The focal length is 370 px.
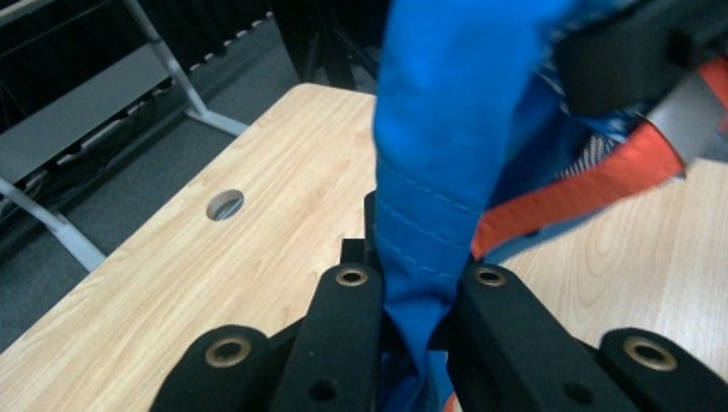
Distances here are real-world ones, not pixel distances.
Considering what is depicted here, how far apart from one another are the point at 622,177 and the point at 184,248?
0.439 m

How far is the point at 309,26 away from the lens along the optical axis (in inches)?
56.72

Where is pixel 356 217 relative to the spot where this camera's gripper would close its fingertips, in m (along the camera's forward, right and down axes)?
(0.289, -0.018, 0.004)

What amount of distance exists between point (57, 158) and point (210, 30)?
103.5cm

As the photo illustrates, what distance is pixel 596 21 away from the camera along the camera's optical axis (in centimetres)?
7.4

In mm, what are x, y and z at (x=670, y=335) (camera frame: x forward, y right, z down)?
(262, 217, 92)

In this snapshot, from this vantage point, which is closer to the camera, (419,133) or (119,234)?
(419,133)

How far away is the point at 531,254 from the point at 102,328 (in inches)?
16.88

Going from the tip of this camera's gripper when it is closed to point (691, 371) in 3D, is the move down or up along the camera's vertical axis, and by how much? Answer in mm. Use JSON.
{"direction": "down", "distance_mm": 17}

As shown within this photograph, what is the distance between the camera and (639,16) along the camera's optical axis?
6.9 cm

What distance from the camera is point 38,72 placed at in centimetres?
142.8

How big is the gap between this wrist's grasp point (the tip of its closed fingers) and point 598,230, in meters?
0.291

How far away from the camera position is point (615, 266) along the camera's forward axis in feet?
0.994

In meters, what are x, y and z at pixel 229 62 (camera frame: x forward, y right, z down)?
(2.165, -0.788, -0.839)

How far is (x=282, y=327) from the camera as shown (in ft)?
1.108

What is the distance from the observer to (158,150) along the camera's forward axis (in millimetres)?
1723

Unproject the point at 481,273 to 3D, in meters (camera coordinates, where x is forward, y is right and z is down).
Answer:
(0.079, 0.025, 0.014)

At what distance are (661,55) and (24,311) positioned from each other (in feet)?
5.699

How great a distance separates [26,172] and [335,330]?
69.85 inches

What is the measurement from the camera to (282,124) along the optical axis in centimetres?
54.6

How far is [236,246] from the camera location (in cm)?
41.4

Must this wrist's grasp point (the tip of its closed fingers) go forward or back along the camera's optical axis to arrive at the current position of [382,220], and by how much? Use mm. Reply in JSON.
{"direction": "back", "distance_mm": 40}

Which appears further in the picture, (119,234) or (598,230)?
(119,234)

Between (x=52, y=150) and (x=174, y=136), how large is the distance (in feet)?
1.573

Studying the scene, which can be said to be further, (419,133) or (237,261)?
(237,261)

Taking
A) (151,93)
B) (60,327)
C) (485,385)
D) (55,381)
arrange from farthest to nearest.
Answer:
(151,93) → (60,327) → (55,381) → (485,385)

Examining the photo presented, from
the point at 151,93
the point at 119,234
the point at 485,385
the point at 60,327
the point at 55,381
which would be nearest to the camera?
the point at 485,385
